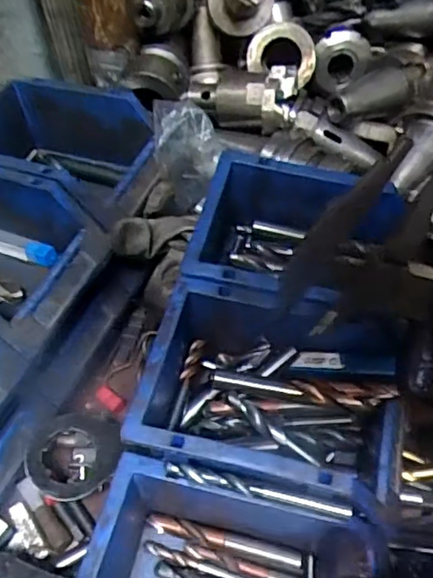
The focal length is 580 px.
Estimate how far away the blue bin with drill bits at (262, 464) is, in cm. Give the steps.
Edge pixels: (124, 423), (351, 476)
Actual size ~ 13.6 cm
Size in the image = sqrt((351 - 124)**2 + (476 - 423)**2) = 233 px
Distance from the camera = focal length * actual size / size in the image = 580 * 13.6 / 233 = 33.9 cm
